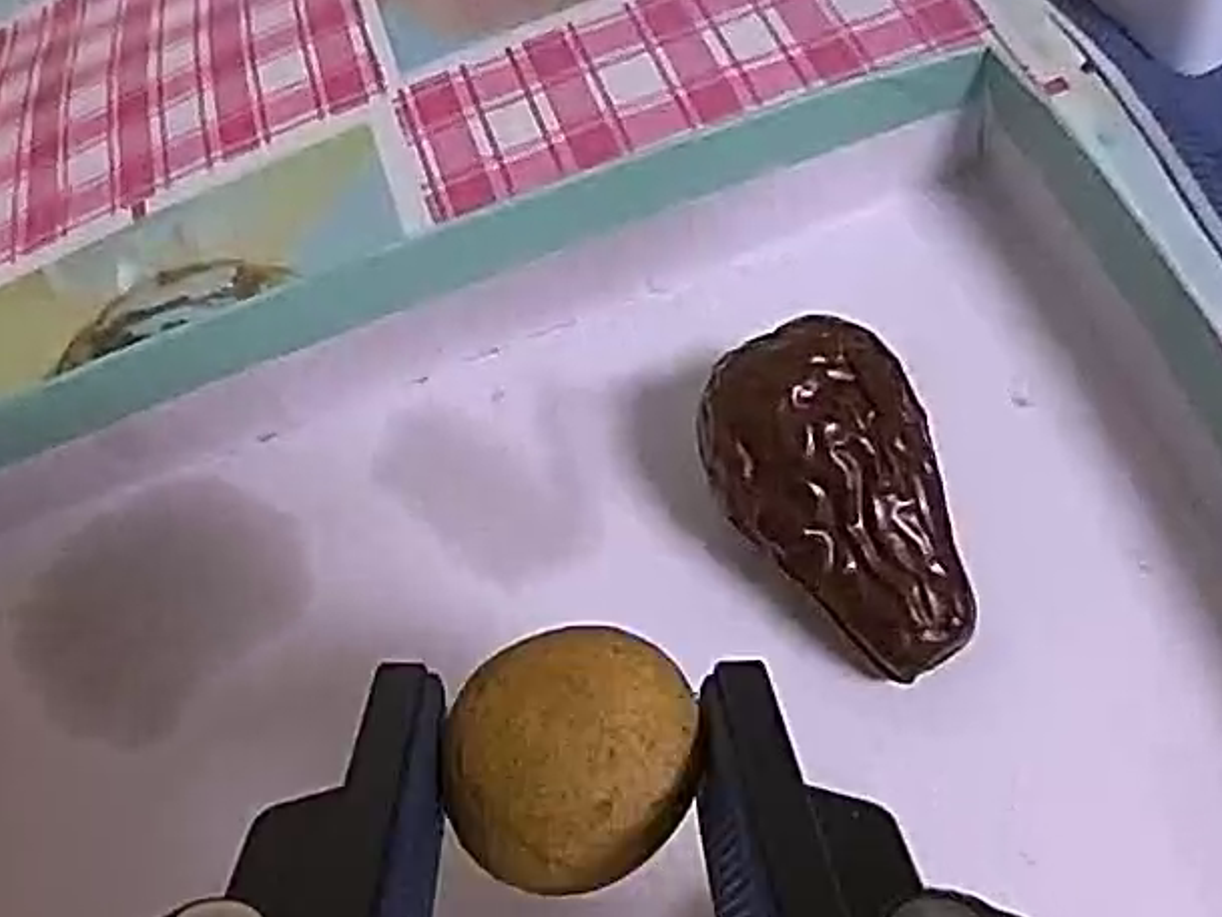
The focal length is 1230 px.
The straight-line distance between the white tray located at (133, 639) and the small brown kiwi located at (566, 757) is 13.0 centimeters.
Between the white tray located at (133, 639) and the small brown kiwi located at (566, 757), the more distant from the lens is the white tray.
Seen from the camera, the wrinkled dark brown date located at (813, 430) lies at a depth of 17.2 centimeters.
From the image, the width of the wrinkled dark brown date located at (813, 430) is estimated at 2.9 centimeters.
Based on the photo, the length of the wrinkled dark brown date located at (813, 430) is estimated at 5.4 centimeters.
